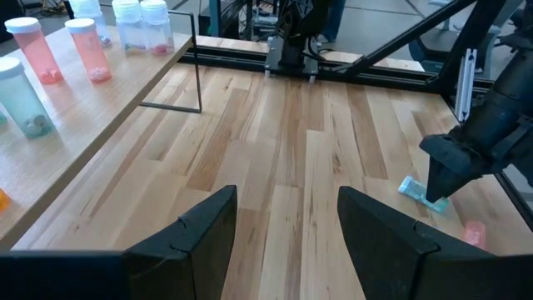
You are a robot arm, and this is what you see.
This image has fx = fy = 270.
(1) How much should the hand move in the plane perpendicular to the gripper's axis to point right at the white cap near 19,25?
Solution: Left by 25.5 cm and up by 8.2 cm.
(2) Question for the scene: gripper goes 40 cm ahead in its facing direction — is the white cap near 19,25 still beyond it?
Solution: No.
